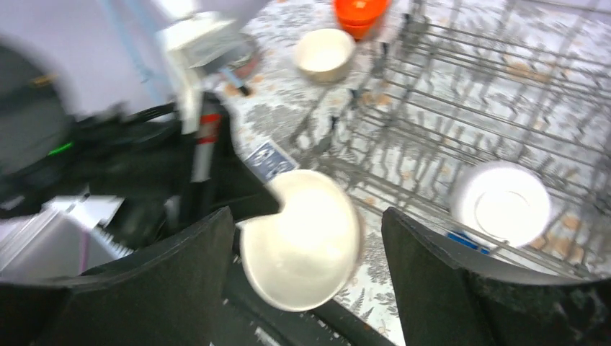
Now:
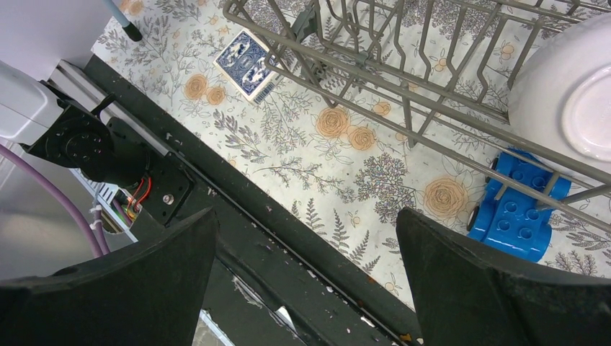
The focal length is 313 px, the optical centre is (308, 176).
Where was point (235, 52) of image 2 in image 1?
[262, 156]
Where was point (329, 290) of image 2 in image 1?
[336, 335]
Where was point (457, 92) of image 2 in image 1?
[418, 194]
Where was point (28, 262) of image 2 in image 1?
hidden
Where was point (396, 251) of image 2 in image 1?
[384, 303]
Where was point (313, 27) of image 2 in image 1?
[327, 147]
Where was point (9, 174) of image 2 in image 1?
[26, 241]
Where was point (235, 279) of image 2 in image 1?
[257, 331]
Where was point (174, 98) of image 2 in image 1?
hidden
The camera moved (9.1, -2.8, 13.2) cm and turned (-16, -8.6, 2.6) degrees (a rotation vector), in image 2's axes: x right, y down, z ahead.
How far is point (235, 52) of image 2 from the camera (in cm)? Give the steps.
In image 1: (262, 156)
Lens distortion: small
Corrected for the turn = (262, 156) rotated by (16, 8.6, -2.6) degrees = (305, 66)
Shift in x = 305 - 235 = 70 px
Pixels from centre = 305 - 308 = -3 px
Depth = (focal length * move right - pixels from centre * move ahead) / shift = (313 * 9.1 - (-3) * 13.2) / 70 = (2848.3 - (-39.6)) / 70 = 2887.9 / 70 = 41.3 cm
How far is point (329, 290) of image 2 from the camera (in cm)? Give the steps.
In image 1: (336, 335)
Lens distortion: small
Corrected for the turn = (336, 335) rotated by (16, 8.6, -2.6) degrees = (385, 237)
Shift in x = 385 - 329 = 56 px
Pixels from centre = 385 - 308 = 77 px
Depth = (focal length * move right - pixels from centre * move ahead) / shift = (313 * 9.1 - 77 * 13.2) / 56 = (2848.3 - 1016.4) / 56 = 1831.9 / 56 = 32.7 cm
